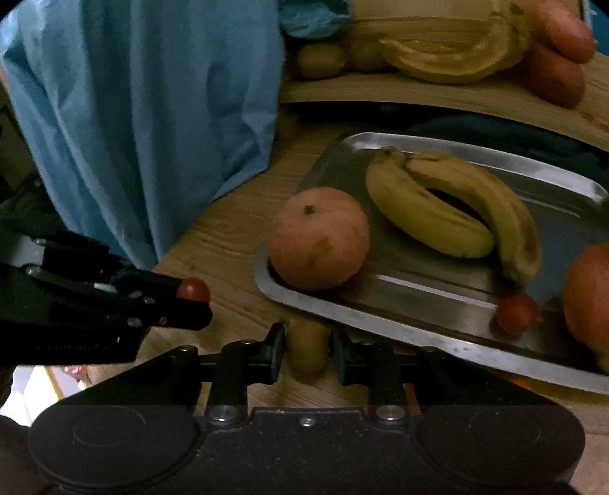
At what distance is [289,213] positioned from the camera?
0.559 ft

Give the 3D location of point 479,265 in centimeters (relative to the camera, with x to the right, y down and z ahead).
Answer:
(11.4, 0.1, 16.6)

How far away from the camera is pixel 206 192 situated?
0.949 ft

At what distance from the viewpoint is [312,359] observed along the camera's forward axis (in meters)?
0.132

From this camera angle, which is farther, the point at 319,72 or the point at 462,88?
the point at 319,72

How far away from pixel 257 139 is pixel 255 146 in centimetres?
1.0

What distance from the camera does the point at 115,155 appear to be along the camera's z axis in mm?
204

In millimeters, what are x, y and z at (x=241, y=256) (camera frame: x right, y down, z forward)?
(-56, -7, 234)

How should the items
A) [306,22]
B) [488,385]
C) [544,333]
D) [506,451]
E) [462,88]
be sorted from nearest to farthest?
1. [506,451]
2. [488,385]
3. [544,333]
4. [462,88]
5. [306,22]

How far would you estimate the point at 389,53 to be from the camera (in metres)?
0.217

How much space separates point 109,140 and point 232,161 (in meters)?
0.144

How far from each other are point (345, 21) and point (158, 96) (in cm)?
21.7

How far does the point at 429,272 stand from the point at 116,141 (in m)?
0.281

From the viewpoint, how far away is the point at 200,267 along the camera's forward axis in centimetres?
24.0

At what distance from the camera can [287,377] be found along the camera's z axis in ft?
0.530

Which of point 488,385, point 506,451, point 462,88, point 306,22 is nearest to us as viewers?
point 506,451

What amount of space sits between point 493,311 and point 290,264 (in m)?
0.128

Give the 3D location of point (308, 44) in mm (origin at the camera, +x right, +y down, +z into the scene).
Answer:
(-1, -260, 266)

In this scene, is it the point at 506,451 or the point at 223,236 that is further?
the point at 223,236

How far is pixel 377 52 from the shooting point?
0.236 m

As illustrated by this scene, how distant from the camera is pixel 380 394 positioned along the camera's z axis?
0.220 feet

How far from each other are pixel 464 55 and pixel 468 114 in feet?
0.197

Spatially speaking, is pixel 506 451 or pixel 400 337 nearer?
pixel 506 451
